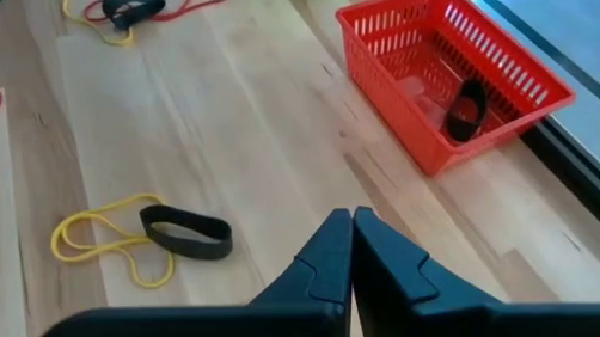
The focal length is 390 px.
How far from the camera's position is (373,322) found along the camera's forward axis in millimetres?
77

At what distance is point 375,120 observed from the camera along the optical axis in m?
0.313

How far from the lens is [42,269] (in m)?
0.247

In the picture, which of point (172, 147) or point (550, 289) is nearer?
point (550, 289)

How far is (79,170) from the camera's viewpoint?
0.286 meters

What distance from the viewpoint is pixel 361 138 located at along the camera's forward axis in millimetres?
303

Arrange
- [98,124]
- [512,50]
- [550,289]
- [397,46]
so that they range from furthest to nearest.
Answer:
[397,46] > [98,124] > [512,50] > [550,289]

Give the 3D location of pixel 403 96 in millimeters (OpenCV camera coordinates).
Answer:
(69, -48, 254)

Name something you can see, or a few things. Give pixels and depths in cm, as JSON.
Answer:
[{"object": "red basket", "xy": [408, 31], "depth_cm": 33.9}]

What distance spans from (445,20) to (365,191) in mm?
177

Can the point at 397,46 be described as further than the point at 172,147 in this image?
Yes

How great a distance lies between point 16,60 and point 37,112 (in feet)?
0.235

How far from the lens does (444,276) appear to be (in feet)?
0.214

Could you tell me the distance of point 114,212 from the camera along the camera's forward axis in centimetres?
26.8

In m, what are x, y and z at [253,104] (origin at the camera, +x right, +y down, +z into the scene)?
(-0.037, -0.053, 0.321)

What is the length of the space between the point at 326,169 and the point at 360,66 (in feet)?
0.289

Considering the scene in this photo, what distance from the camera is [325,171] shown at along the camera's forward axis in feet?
0.940

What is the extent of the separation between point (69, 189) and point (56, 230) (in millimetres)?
33
